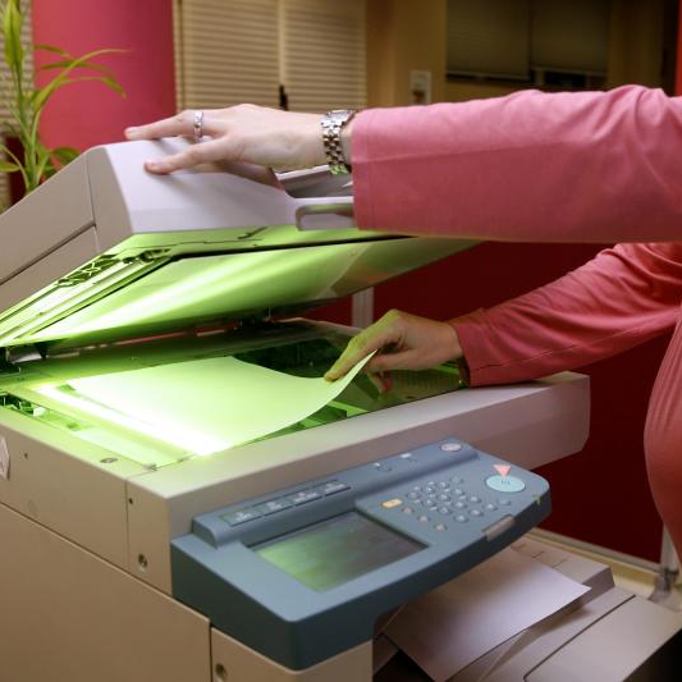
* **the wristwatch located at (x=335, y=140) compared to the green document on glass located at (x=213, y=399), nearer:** the wristwatch
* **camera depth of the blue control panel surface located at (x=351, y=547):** 113.0 cm
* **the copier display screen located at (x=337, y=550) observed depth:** 112.4 cm
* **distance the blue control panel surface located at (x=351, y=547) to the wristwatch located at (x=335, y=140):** 33.2 cm
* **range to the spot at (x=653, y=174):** 103.9 cm
